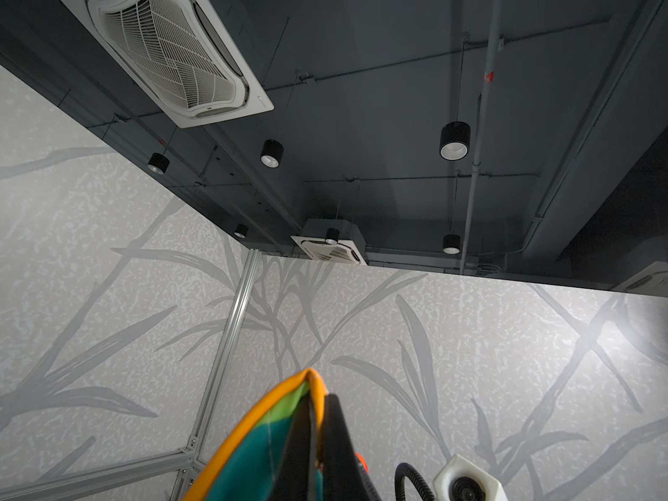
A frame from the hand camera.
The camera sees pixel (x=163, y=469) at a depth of twenty-six inches.
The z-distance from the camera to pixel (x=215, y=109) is seventy-nine inches.
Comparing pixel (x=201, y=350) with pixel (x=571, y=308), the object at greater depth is pixel (x=201, y=350).
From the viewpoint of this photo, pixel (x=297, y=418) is three inches away.
